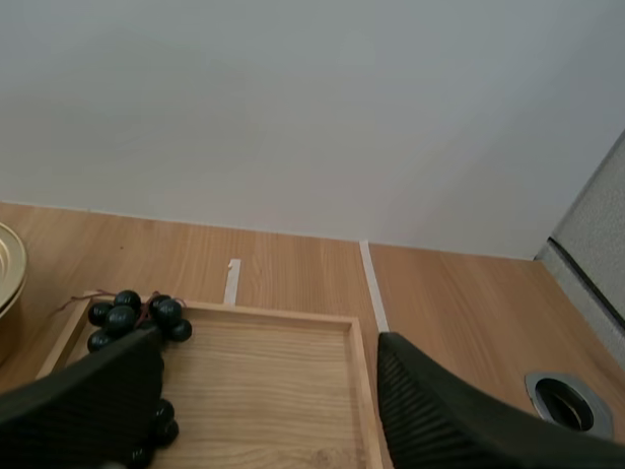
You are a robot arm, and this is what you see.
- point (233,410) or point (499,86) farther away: point (499,86)
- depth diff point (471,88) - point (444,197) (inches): -3.3
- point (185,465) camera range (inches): 10.8
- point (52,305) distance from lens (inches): 14.6
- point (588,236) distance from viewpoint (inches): 19.5
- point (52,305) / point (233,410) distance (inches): 8.2
